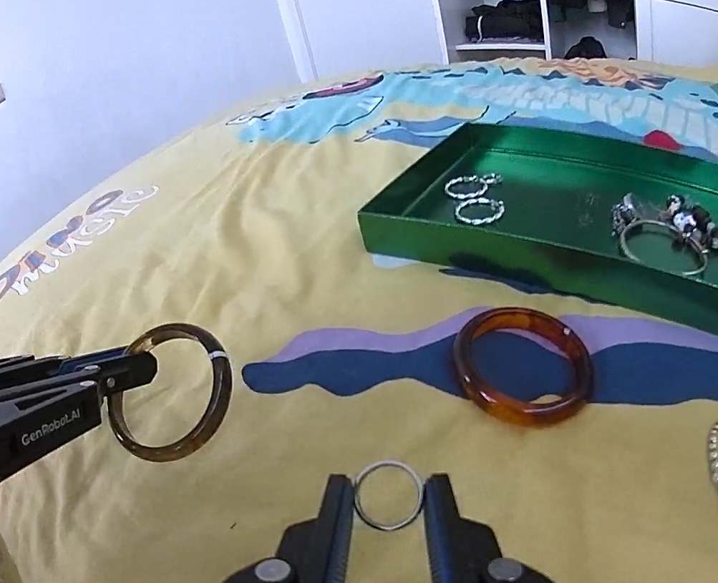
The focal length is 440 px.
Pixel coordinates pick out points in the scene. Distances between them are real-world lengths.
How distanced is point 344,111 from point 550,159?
40.9cm

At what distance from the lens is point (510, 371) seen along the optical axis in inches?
8.49

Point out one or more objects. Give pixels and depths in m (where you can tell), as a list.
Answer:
- thin silver ring [389,495]
- yellow bedspread [267,261]: 0.363 m
- amber bangle [522,366]
- green tray [565,260]: 0.243 m
- smoky translucent bangle [181,393]

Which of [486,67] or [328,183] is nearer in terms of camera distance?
[328,183]

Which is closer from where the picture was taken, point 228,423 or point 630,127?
point 228,423

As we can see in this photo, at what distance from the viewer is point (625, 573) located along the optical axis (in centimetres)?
12.1

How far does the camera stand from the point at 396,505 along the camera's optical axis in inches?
6.93

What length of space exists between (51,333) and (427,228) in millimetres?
380

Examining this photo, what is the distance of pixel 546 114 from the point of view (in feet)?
1.673

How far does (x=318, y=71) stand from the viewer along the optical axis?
7.997 ft

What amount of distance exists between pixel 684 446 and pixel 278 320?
0.260 metres

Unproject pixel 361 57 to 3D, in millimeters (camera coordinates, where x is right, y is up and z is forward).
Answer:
(-5, 1341, 2246)

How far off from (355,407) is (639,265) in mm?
179

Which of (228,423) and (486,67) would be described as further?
(486,67)

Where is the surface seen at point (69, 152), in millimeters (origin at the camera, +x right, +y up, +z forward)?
(-1188, 627, 1465)

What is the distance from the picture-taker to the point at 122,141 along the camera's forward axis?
65.90 inches

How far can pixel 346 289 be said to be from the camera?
308mm

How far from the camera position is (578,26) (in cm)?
135.5
